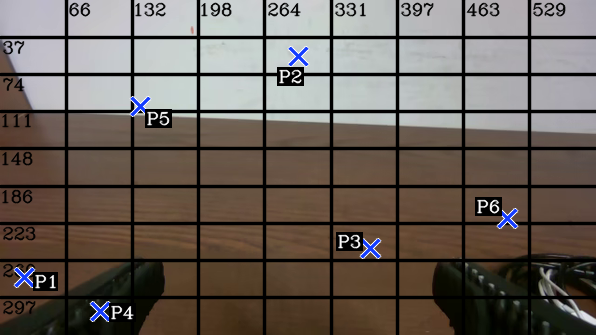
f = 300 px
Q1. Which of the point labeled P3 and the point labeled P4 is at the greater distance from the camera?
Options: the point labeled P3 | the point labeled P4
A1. the point labeled P3

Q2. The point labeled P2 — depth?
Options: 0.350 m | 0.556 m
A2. 0.556 m

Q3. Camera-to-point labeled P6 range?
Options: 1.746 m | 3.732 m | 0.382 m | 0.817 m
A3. 0.382 m

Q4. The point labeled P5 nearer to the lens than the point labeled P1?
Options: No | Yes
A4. No

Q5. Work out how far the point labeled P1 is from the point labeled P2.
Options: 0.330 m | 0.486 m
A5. 0.486 m

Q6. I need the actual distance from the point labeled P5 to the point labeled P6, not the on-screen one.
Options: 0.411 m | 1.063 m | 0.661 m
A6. 0.661 m

